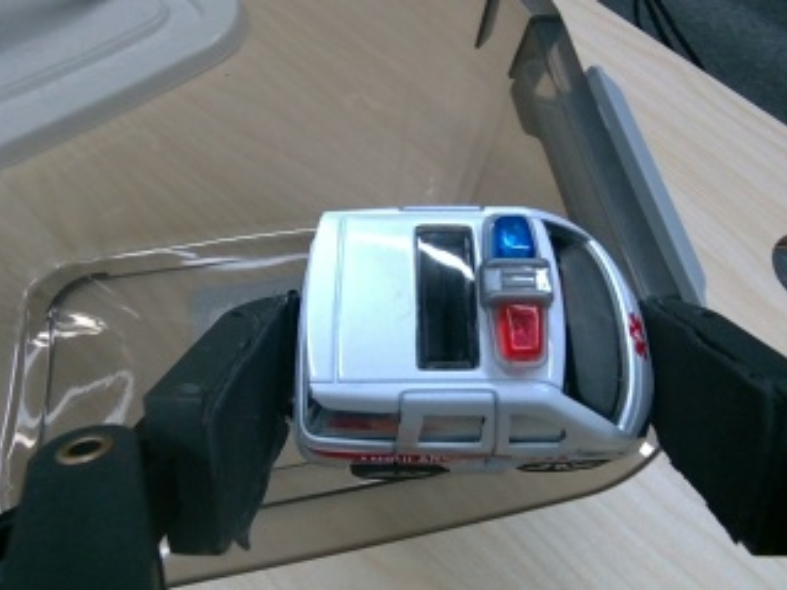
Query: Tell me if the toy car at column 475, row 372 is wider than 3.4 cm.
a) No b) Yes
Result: b
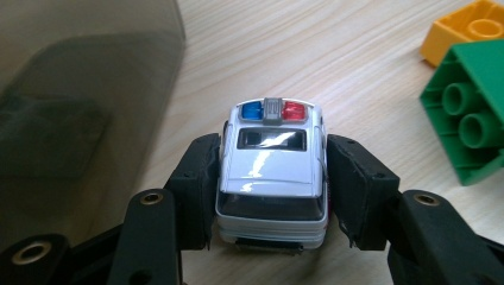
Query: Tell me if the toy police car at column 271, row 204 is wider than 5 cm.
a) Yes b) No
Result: b
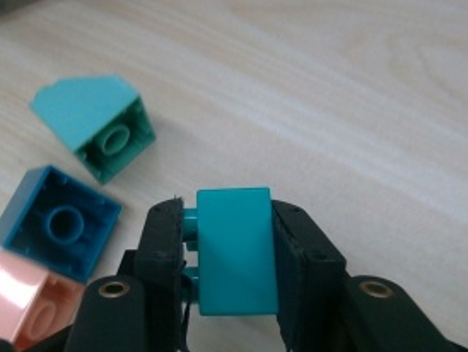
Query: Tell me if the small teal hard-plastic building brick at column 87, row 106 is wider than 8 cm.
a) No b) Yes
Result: a
